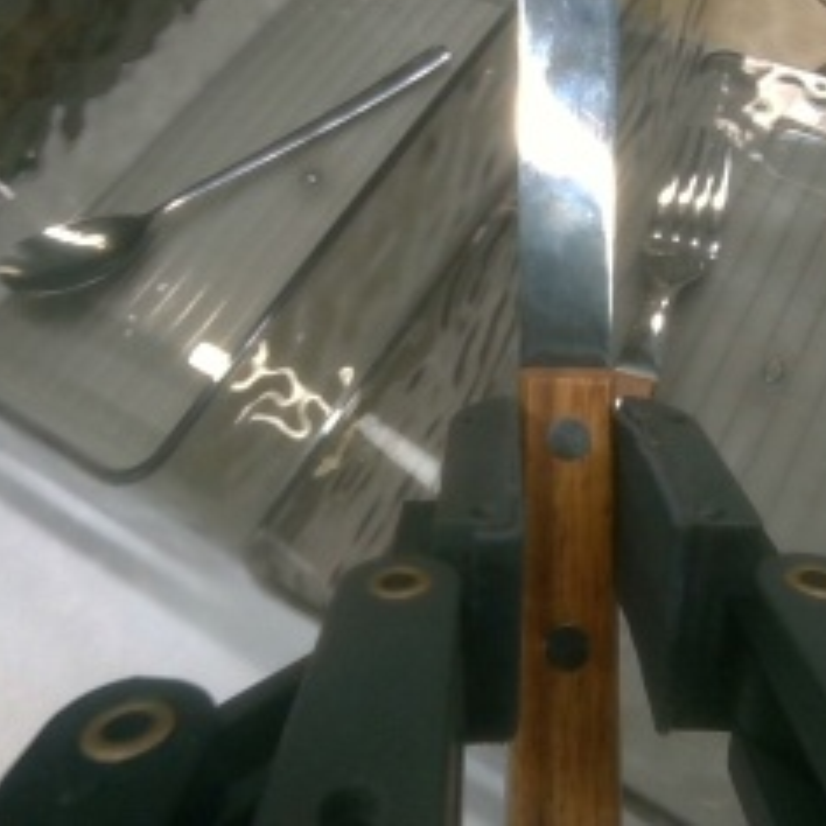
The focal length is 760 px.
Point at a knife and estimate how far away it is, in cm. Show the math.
Position in the image: (565, 747)
Opposite edges: (523, 406), (610, 406)
Size in pixels = 610 − 523 = 87 px
Physical size ≈ 1.0 cm
Distance from the camera = focal length × physical size ÷ size in pixels = 760 × 1.0 ÷ 87 = 8.7 cm
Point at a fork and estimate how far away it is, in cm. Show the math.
Position in the image: (684, 243)
Opposite edges: (643, 253), (703, 272)
Size in pixels = √((703 − 643)² + (272 − 253)²) = 63 px
Physical size ≈ 2.1 cm
Distance from the camera = focal length × physical size ÷ size in pixels = 760 × 2.1 ÷ 63 = 25.3 cm
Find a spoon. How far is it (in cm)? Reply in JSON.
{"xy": [85, 250], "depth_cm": 26.2}
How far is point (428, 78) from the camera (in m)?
0.308
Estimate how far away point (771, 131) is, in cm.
27.9
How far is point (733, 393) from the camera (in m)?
0.235
